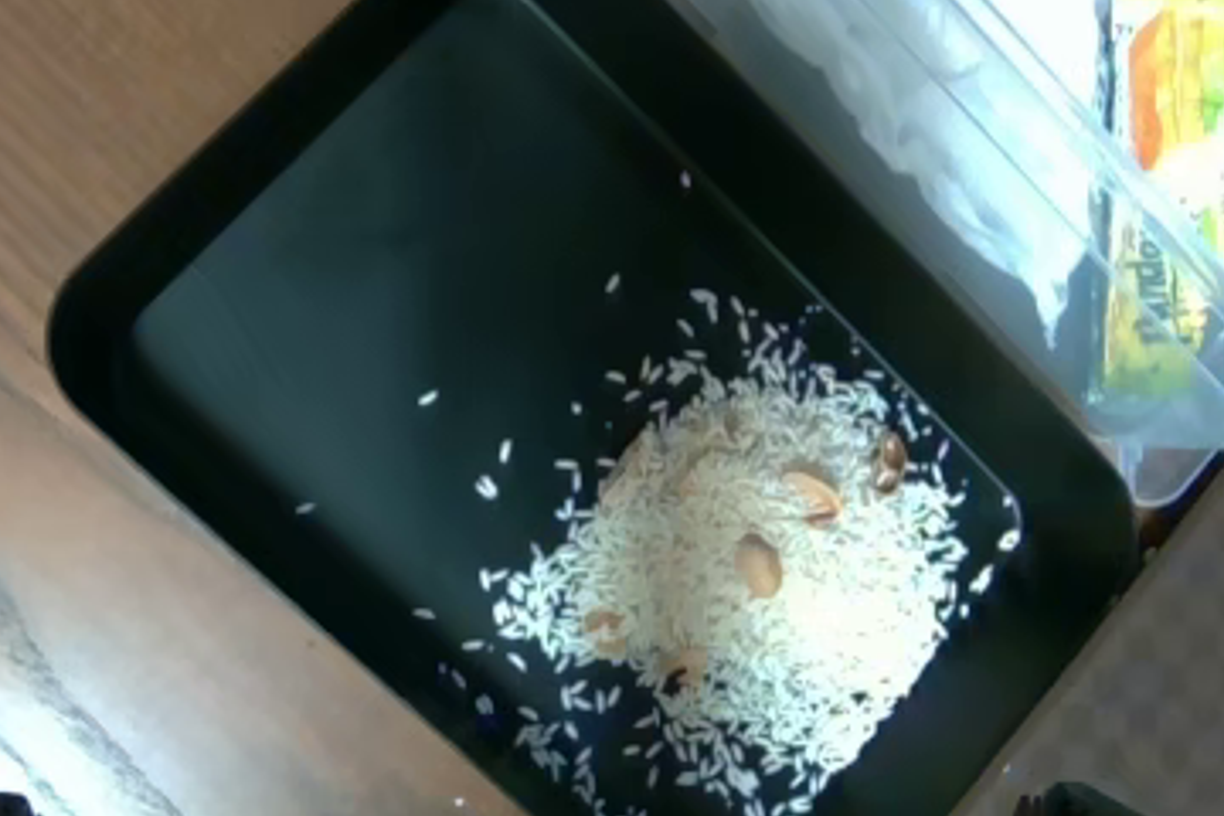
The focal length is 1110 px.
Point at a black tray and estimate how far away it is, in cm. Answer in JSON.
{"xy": [504, 147], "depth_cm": 33.1}
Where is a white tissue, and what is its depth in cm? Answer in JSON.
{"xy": [960, 120], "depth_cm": 30.6}
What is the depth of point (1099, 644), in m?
0.359
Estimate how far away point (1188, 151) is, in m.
0.354
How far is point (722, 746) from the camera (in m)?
0.337
